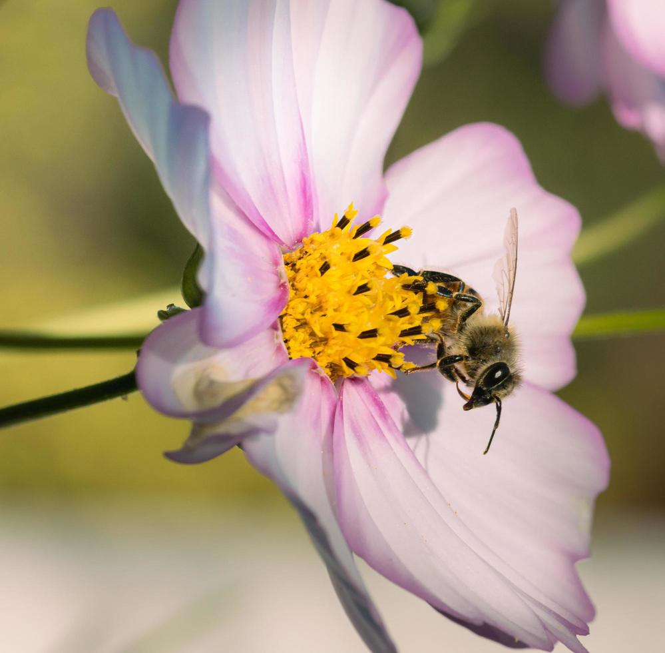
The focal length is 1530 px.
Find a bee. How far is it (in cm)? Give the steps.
Position in the image: (476, 332)
Edge pixels: (482, 452), (510, 210)
Size in pixels = sqrt((510 - 482)**2 + (452 - 210)**2) = 244 px
Real size ~ 1.8 cm
Depth = focal length * real size / size in pixels = 1530 * 1.8 / 244 = 11.3 cm
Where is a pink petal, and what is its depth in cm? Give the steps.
Position in the image: (474, 231)
Edge pixels: (430, 143), (574, 375)
Size in pixels = sqrt((574 - 430)**2 + (375 - 143)**2) = 273 px
Real size ~ 2.2 cm
Depth = focal length * real size / size in pixels = 1530 * 2.2 / 273 = 12.3 cm
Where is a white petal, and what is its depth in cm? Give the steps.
Position in the image: (154, 118)
Edge pixels: (96, 10), (206, 242)
Size in pixels = sqrt((206 - 96)**2 + (242 - 10)**2) = 257 px
Real size ~ 1.5 cm
Depth = focal length * real size / size in pixels = 1530 * 1.5 / 257 = 8.9 cm
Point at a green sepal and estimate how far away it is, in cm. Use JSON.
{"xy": [191, 280], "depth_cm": 9.6}
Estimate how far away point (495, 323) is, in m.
0.12
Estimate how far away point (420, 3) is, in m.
0.12
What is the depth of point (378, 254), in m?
0.11
